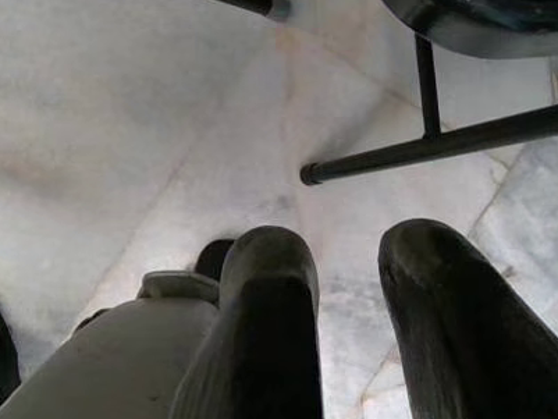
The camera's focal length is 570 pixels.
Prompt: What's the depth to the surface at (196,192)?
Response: About 64.5 centimeters.

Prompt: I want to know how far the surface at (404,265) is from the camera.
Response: About 8.8 centimeters.

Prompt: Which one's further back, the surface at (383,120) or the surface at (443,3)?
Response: The surface at (383,120).

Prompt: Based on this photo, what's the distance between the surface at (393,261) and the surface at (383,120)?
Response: About 58.0 centimeters.

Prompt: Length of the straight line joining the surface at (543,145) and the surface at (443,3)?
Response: About 51.8 centimeters.

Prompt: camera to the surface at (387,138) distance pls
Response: About 65.5 centimeters.

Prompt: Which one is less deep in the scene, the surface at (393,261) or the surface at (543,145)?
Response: The surface at (393,261).

